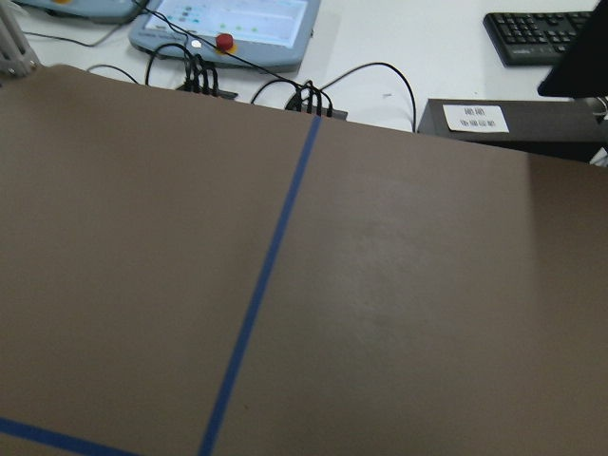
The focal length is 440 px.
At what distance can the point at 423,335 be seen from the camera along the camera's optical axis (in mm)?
392

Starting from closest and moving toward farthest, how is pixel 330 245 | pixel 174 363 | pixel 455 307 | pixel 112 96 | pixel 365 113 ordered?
pixel 174 363, pixel 455 307, pixel 330 245, pixel 112 96, pixel 365 113

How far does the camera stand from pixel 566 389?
1.215 feet

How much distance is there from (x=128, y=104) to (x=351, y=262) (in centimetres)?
33.9

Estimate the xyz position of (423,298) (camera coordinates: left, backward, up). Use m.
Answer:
(-0.110, -0.411, -0.068)

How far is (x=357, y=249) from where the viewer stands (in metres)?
0.44

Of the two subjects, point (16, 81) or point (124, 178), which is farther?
point (16, 81)

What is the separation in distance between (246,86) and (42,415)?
1.719 ft

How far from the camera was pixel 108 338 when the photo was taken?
1.256 feet

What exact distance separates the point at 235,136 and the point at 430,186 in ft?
0.76

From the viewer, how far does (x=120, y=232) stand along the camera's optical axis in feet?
1.45

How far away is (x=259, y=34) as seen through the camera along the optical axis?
740 mm

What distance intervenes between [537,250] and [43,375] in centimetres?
47.0

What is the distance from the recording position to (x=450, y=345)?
15.29 inches

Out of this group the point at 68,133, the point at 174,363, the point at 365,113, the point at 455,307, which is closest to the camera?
the point at 174,363

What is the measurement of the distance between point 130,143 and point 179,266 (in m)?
0.17

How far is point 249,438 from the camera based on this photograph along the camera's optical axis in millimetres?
343

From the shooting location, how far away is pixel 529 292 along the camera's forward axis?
418 millimetres

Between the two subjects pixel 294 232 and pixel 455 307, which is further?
pixel 294 232

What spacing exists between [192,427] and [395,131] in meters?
0.38

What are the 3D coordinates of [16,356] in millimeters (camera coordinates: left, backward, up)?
(245, -372, -111)

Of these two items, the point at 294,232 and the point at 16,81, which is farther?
the point at 16,81

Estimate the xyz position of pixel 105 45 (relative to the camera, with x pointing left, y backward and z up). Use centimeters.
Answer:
(34.3, -75.6, 31.3)
